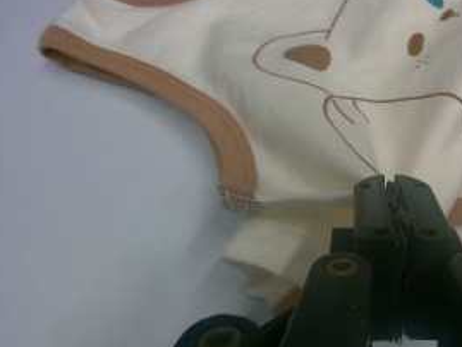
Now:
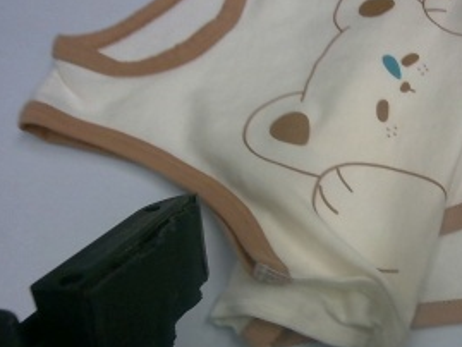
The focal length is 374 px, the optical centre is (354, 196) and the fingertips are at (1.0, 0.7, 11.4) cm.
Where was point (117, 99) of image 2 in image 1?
[135, 27]
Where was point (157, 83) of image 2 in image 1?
[176, 12]
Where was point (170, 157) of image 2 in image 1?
[175, 79]
